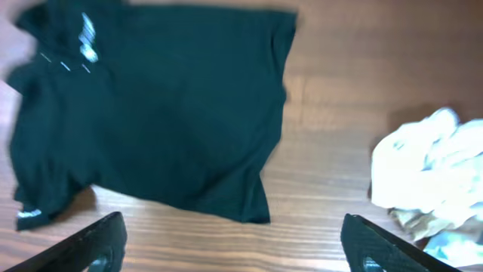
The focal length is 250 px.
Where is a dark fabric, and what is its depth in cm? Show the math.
Position in the image: (155, 128)
Edge pixels: (18, 114), (281, 114)
Size in pixels = 281 - 18 = 263 px
True size ~ 52.6 cm
Depth = focal length * true size / size in pixels = 250 * 52.6 / 263 = 50.0 cm
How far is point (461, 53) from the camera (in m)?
0.439
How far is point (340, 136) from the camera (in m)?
0.439
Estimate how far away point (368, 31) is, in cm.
45.8
